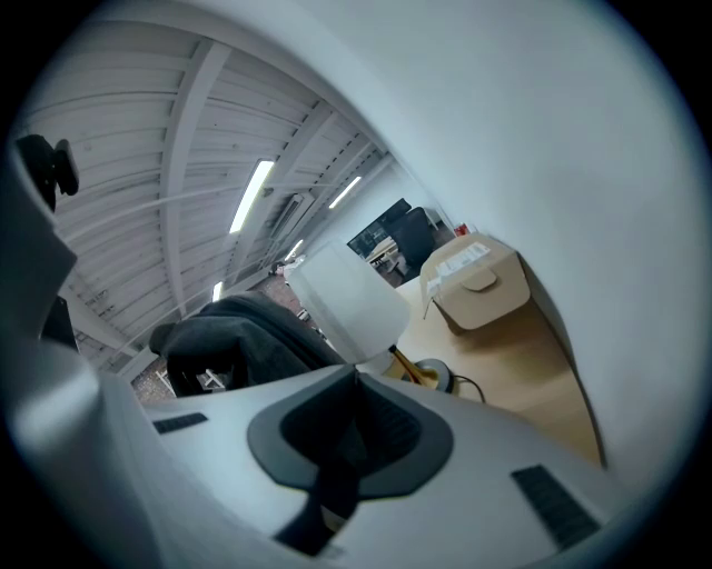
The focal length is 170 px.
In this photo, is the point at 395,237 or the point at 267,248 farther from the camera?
the point at 267,248

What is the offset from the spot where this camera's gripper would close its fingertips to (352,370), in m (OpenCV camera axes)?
(0.005, 0.002, -0.008)

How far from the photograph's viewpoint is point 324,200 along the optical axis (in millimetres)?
4425

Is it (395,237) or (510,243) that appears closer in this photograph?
(510,243)

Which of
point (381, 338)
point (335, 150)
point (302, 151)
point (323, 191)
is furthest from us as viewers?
point (323, 191)

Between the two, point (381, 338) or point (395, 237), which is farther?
point (395, 237)

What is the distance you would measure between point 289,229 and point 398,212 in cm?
347.0

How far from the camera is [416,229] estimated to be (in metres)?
1.765

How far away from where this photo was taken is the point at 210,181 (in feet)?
5.284

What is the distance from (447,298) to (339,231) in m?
4.900

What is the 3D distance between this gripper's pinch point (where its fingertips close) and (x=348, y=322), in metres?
0.121

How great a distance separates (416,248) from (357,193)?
3.383m

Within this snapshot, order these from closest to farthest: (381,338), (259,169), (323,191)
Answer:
(381,338)
(259,169)
(323,191)

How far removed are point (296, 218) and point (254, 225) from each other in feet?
4.330

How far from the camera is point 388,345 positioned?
22.5cm

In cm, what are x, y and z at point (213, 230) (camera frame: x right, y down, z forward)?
(-260.8, -96.0, 246.2)

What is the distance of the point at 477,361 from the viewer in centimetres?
29.8

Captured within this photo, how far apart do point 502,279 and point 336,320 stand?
322 mm

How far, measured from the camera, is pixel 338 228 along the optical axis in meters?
4.898

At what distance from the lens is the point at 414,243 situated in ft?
6.067

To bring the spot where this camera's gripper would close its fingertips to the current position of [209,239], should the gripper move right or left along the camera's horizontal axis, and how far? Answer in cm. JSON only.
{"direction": "left", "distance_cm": 275.2}

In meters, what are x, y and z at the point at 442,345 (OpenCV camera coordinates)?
(0.237, 0.170, 0.413)

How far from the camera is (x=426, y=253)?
1788 mm

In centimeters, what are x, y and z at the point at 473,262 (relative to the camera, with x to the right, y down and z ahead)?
(29.7, -5.0, 37.0)

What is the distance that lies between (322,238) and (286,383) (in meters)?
5.173

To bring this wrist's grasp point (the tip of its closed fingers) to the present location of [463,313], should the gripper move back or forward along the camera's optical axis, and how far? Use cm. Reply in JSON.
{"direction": "forward", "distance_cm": 18.2}

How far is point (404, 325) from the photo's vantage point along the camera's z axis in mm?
238
